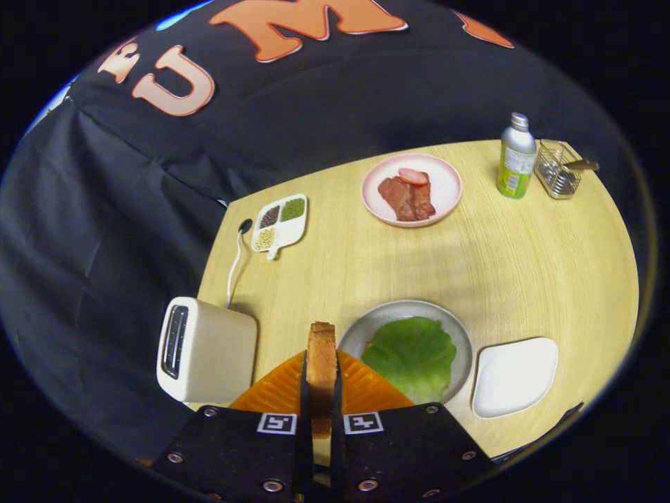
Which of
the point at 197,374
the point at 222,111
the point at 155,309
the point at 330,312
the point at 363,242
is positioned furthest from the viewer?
the point at 155,309

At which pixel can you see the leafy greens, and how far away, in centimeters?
(413, 356), 26.5 centimeters

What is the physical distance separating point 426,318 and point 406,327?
3.2 centimetres

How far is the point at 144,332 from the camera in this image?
0.658 metres

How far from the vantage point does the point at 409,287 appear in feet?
1.134

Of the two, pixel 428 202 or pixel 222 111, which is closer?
pixel 428 202

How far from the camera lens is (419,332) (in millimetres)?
284

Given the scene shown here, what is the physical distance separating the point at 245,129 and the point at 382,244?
0.554 metres

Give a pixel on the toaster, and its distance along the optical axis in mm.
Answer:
[206,349], 282 mm

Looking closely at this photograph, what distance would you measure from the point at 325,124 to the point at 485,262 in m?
0.527

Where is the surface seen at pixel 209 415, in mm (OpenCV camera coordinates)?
(-47, 71, 55)

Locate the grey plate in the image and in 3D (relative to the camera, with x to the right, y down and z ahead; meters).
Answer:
(462,335), at (0.173, 0.126, 0.254)

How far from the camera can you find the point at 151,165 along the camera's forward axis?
0.638m

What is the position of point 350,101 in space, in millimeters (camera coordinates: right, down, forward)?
(44, -416, 439)

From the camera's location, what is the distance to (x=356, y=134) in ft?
1.779

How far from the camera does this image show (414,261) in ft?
1.188

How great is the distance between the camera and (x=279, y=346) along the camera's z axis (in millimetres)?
385

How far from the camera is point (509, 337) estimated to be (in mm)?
234

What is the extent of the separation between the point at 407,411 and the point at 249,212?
27.29 inches

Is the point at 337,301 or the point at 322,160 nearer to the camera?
the point at 337,301
